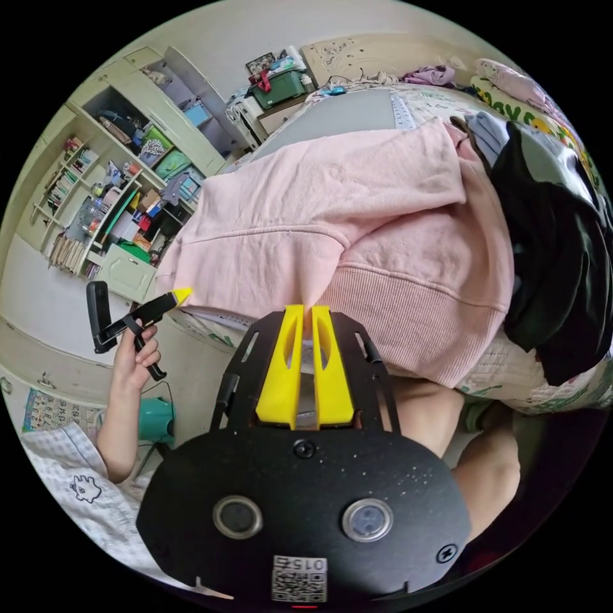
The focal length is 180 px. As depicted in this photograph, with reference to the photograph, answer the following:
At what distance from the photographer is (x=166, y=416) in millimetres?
1043

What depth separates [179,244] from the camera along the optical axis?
0.38 m

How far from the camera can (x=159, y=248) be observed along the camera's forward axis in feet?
7.17

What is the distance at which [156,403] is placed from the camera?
1.06 meters

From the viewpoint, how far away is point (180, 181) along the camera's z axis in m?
1.25
